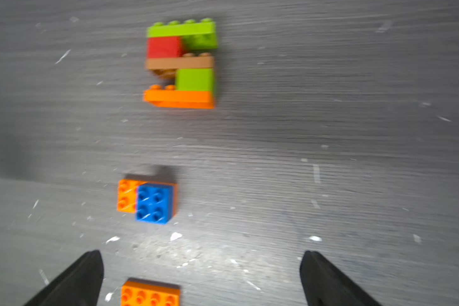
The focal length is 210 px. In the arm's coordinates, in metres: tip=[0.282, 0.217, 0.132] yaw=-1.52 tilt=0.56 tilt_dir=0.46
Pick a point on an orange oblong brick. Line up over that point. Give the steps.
Orange oblong brick: pixel (148, 302)
Spot straight below the gripper: (237, 200)
Error right in the image ≈ -0.090 m
Error up in the image ≈ -0.102 m
Image right, in the arm's axes = (cos(yaw), sin(yaw)) = (cos(-1.52), sin(-1.52)) = (0.051, -0.999)
Image up, in the arm's axes = (-sin(yaw), cos(yaw)) = (0.999, 0.051)
Move = error right × image right + error up × image up = -0.090 × (0.051, -0.999) + (-0.102) × (0.999, 0.051) = (-0.106, 0.085) m
Goal = tip + move = (0.282, 0.217) + (-0.106, 0.085) = (0.176, 0.302) m
Distance to move = √((-0.106)² + 0.085²) = 0.136 m
Lined up before the move (within 0.02 m)? 0.136 ≥ 0.02, so no
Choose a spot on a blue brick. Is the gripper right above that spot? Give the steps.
Blue brick: pixel (155, 195)
Spot straight below the gripper: (237, 200)
Error right in the image ≈ -0.073 m
Error up in the image ≈ 0.008 m
Image right, in the arm's axes = (cos(yaw), sin(yaw)) = (cos(-1.52), sin(-1.52)) = (0.051, -0.999)
Image up, in the arm's axes = (-sin(yaw), cos(yaw)) = (0.999, 0.051)
Move = error right × image right + error up × image up = -0.073 × (0.051, -0.999) + 0.008 × (0.999, 0.051) = (0.004, 0.073) m
Goal = tip + move = (0.282, 0.217) + (0.004, 0.073) = (0.286, 0.290) m
Distance to move = √(0.004² + 0.073²) = 0.073 m
Lined up (within 0.02 m)? 0.073 ≥ 0.02, so no
